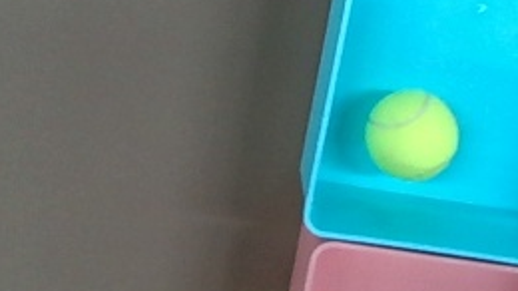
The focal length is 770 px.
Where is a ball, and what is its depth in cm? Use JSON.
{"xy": [411, 128], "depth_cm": 54.1}
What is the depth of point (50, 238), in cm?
61.4
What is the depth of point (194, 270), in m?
0.620
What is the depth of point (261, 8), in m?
0.580
